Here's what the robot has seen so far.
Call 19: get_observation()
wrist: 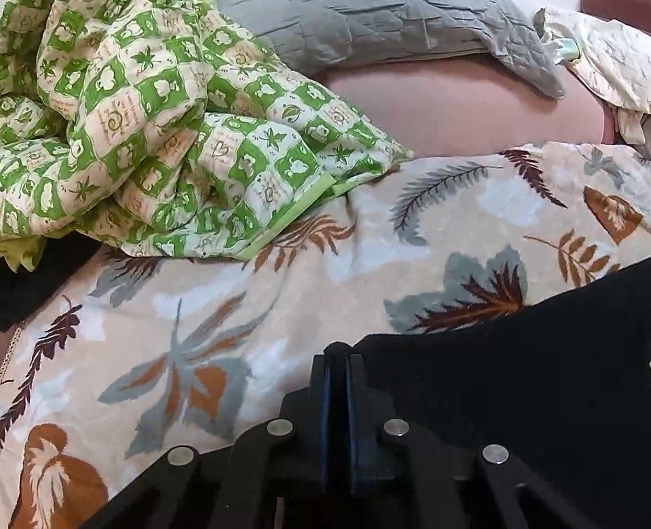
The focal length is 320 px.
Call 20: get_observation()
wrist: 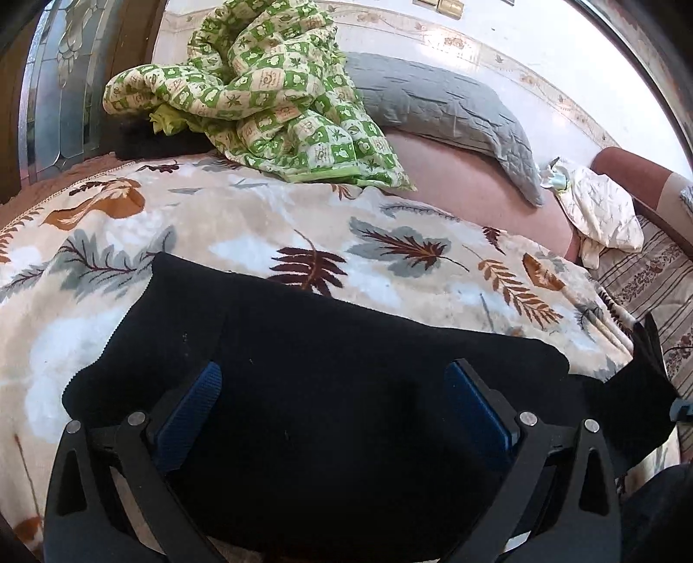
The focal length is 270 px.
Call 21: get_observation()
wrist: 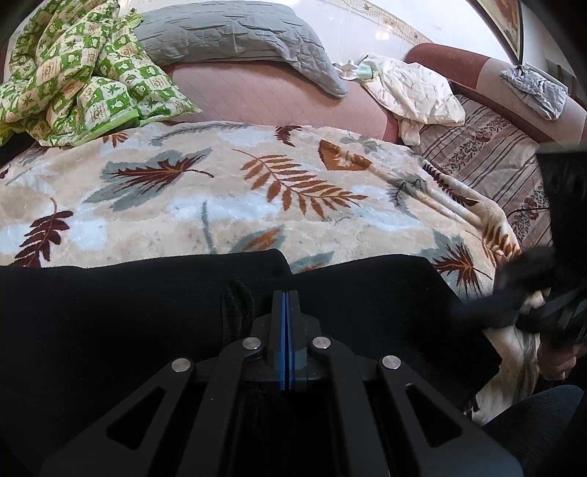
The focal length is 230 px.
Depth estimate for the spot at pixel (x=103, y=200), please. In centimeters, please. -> ~16.9 centimetres
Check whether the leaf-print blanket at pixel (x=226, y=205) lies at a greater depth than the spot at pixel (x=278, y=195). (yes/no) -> no
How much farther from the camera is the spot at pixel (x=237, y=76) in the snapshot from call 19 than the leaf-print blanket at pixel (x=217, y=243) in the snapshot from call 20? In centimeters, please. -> 12.5 centimetres
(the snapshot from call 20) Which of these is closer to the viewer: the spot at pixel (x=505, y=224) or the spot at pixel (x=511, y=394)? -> the spot at pixel (x=511, y=394)
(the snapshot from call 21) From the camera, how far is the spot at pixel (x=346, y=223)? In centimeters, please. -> ~22.2 centimetres
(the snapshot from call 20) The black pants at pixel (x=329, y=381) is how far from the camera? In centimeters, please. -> ~12.0 centimetres
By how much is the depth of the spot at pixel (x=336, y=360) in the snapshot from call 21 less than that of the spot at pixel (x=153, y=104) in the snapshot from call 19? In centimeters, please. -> 15.1 centimetres
